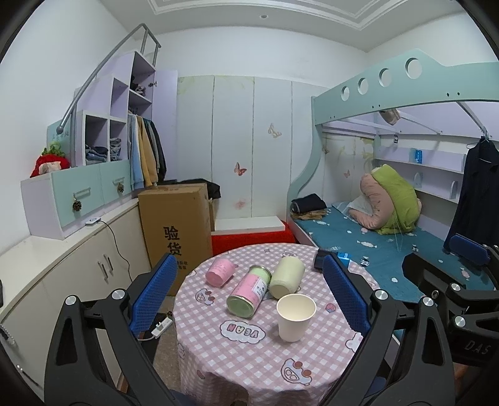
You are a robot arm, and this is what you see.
Input: I need the width of the small pink cup located at (220, 271). I need it in cm.
Output: 6.2 centimetres, roughly.
Input: Can you tell me which is farther away, the small pink cup located at (220, 271) or the cardboard box located at (174, 212)?
Output: Farther: the cardboard box
Input: For this image, determine the depth of the white paper cup located at (297, 309). I need it in cm.
Output: Looks like 33.0 centimetres.
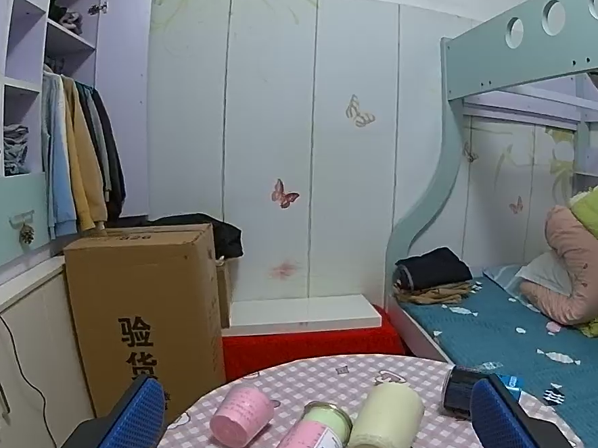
Input: I need the width of the smaller pink cup. I need it in cm.
Output: 6.2 centimetres, roughly.
Input: Can you tell me which is farther away, the cardboard box located at (141, 288) or the smaller pink cup?
Output: Farther: the cardboard box
